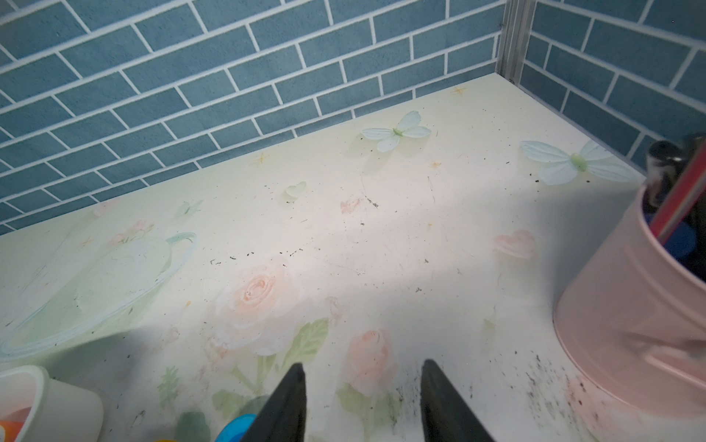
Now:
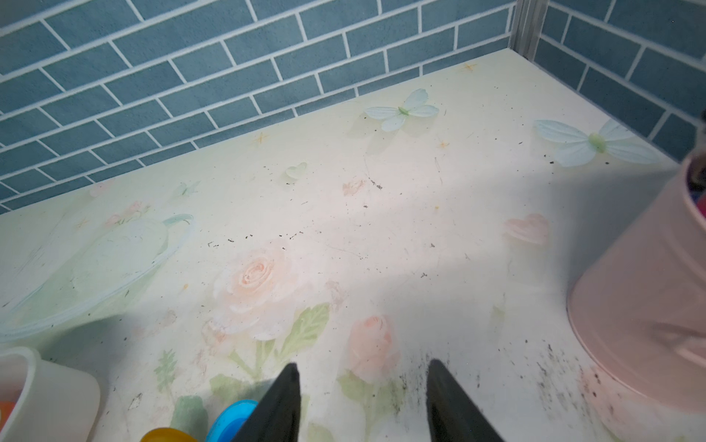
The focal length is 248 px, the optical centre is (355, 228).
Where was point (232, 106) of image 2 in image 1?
[234, 128]
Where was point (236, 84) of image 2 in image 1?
[239, 108]
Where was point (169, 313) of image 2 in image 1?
[172, 330]
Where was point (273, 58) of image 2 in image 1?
[273, 83]
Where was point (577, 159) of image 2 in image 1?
[560, 178]
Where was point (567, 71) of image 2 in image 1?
[551, 94]
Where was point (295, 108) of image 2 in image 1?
[294, 130]
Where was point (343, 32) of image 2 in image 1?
[340, 60]
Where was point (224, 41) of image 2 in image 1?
[228, 69]
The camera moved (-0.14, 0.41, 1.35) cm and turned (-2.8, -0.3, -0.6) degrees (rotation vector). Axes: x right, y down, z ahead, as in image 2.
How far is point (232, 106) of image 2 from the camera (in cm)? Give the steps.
In image 1: (234, 128)
Lens distortion: small, but non-square pixels can throw off triangulation
Estimated depth ≈ 47.1 cm
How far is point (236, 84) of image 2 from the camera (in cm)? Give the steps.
In image 1: (239, 108)
Lens distortion: small, but non-square pixels can throw off triangulation
Estimated depth ≈ 44.5 cm
